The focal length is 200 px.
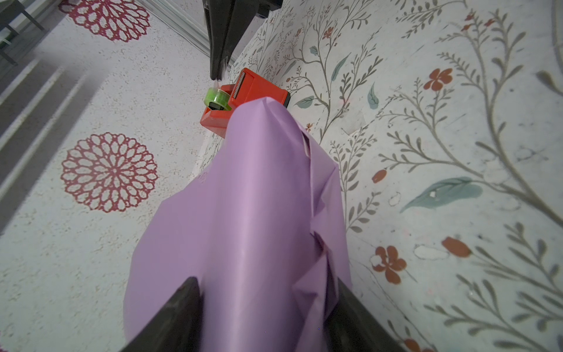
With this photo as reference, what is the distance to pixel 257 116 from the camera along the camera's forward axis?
8.9 cm

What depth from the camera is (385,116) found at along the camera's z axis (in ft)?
0.443

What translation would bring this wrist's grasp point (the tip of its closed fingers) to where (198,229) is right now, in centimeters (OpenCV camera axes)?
(-4.0, -2.0, 1.9)

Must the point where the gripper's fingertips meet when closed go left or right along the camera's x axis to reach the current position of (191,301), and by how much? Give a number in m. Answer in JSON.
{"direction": "left", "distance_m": 0.030}

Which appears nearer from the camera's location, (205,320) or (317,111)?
(205,320)

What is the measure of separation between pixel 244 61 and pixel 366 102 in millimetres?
435

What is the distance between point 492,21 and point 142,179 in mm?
548

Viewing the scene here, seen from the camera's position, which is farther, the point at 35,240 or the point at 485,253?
the point at 35,240

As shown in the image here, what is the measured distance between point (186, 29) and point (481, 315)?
0.740m

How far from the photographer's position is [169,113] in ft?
1.733

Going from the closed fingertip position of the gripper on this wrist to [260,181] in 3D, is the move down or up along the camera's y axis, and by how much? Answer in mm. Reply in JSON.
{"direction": "up", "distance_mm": 48}

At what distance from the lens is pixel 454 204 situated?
91 mm

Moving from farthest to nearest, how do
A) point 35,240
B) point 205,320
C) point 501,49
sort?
point 35,240, point 501,49, point 205,320

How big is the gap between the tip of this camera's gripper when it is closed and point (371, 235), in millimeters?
66

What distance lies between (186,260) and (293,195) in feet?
0.248

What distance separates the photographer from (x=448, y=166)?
0.097 meters

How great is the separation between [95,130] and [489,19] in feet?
1.932

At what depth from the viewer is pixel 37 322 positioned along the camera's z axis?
0.317 m

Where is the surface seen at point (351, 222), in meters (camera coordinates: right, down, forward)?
(0.054, 0.029, 0.128)

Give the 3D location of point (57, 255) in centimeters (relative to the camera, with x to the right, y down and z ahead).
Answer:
(-37.2, 13.6, 34.9)

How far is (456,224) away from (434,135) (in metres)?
0.045

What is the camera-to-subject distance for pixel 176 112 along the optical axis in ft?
1.771

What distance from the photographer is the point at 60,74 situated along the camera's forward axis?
41.6 centimetres

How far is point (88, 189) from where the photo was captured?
399 millimetres

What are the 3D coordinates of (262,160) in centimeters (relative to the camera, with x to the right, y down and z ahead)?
(-0.2, -0.5, 7.8)

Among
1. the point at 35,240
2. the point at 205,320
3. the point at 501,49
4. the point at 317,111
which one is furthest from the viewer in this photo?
the point at 35,240
